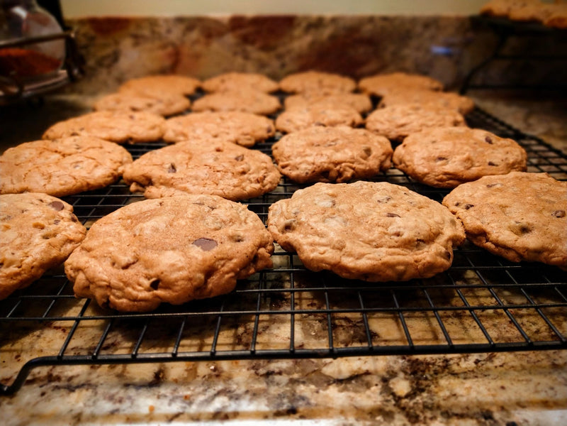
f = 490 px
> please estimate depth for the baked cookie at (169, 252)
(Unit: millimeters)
approximately 206 millimeters
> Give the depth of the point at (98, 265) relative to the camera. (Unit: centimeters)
approximately 20.4 centimeters
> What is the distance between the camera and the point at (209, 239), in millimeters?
approximately 215 millimeters
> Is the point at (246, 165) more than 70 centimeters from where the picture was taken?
no
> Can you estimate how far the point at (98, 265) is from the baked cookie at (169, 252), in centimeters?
approximately 2.9 centimeters
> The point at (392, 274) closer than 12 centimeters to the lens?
no
